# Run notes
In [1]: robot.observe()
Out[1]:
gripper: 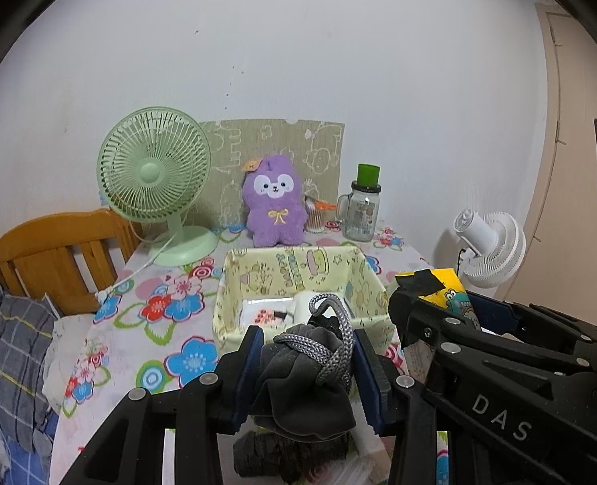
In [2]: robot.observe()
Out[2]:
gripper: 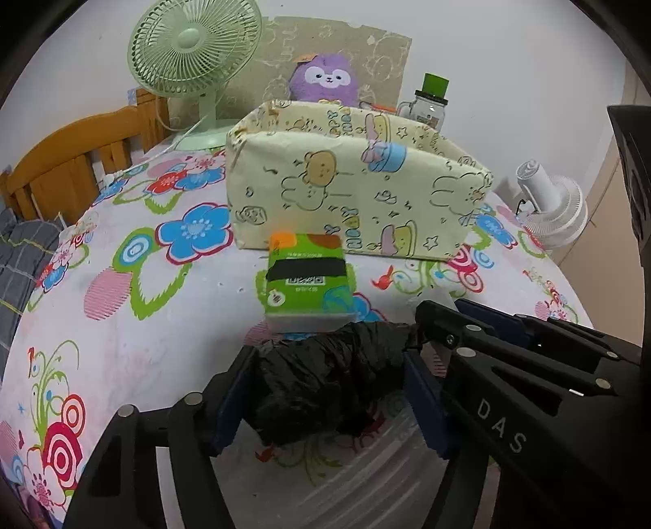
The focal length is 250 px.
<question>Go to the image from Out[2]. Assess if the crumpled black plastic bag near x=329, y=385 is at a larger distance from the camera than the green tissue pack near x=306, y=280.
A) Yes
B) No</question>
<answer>B) No</answer>
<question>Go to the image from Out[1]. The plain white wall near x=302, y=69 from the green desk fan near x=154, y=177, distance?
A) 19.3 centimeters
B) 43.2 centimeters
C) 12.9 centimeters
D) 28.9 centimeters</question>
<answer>B) 43.2 centimeters</answer>
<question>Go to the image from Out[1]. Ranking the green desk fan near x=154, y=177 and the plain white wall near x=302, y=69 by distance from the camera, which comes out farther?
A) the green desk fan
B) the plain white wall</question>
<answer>B) the plain white wall</answer>
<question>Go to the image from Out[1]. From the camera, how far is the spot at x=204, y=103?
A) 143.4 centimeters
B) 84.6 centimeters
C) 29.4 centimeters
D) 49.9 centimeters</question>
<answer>D) 49.9 centimeters</answer>
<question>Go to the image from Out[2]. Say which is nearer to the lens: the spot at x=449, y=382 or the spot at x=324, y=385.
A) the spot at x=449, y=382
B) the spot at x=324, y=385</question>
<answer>A) the spot at x=449, y=382</answer>
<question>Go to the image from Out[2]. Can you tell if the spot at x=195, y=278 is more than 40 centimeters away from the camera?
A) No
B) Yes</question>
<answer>A) No</answer>
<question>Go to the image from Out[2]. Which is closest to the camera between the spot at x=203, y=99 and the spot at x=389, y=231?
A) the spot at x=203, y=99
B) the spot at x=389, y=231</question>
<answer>B) the spot at x=389, y=231</answer>
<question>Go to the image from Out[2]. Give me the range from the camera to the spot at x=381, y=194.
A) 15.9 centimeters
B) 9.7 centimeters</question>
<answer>A) 15.9 centimeters</answer>
